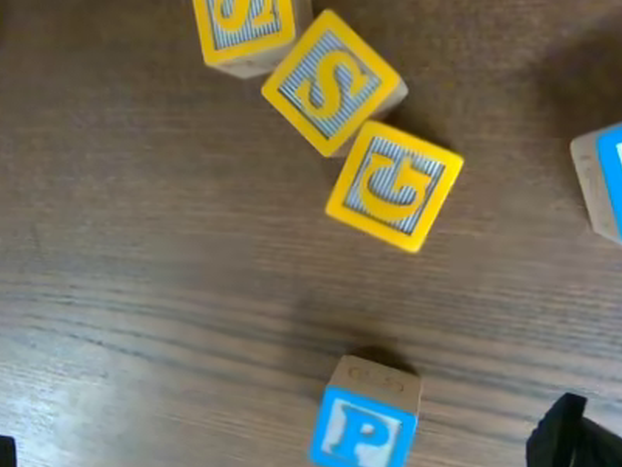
I'd like to know the distance between the block at column 369, row 408 and the cube at column 397, row 176. (Unit: m) Reply in plain English.
Best guess: 0.074 meters.
What's the distance to the cube at column 397, row 176 from the camera position, in m? Reply in plain English.
0.145 meters.
Width of the cube at column 397, row 176 please. (Unit: m) Reply in plain English.
I'd estimate 0.030 meters.
Need depth of the block at column 369, row 408 from the camera. (Unit: m) Reply in plain English.
Around 0.161 meters.
